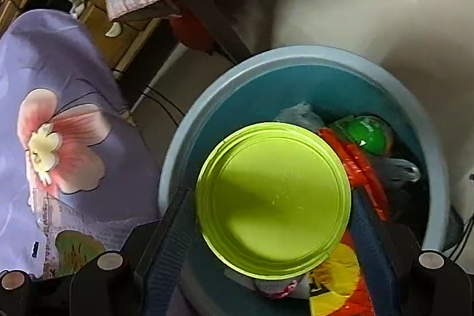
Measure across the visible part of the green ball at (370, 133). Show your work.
Real size: about 5.2 cm
Endpoints: (347, 117), (391, 148)
Apparent size = sqrt((391 - 347)^2 + (148 - 117)^2) = 54 px
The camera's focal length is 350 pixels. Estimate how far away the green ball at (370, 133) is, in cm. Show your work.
Depth = focal length * real size / apparent size = 350 * 5.2 / 54 = 33.7 cm
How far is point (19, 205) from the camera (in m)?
0.329
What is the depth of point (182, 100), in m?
0.945
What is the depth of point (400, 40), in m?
0.686
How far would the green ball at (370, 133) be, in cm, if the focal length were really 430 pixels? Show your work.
Depth = focal length * real size / apparent size = 430 * 5.2 / 54 = 41.4 cm
